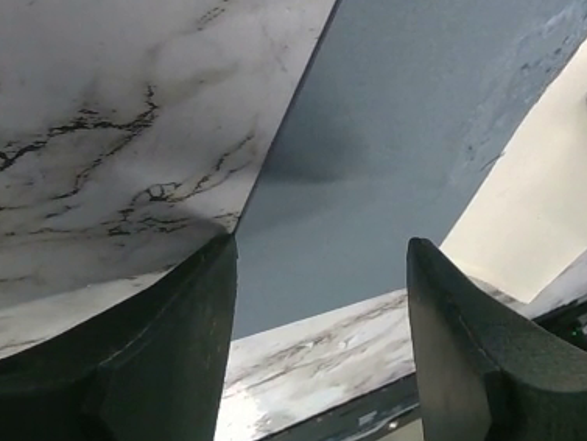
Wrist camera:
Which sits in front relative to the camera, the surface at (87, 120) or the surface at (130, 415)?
The surface at (130, 415)
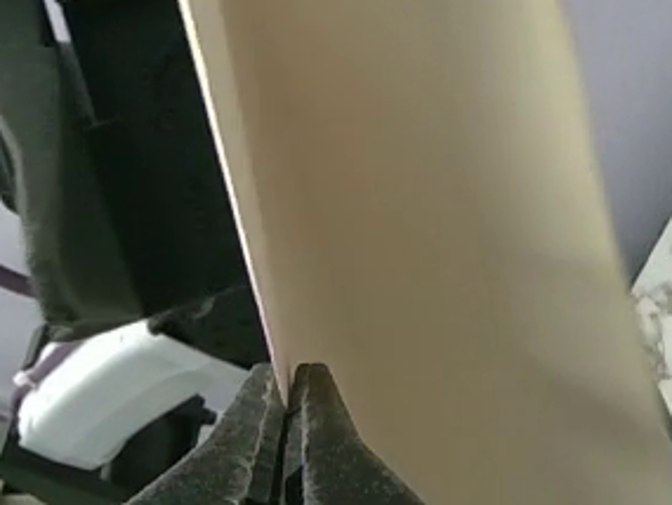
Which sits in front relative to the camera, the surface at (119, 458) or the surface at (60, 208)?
The surface at (60, 208)
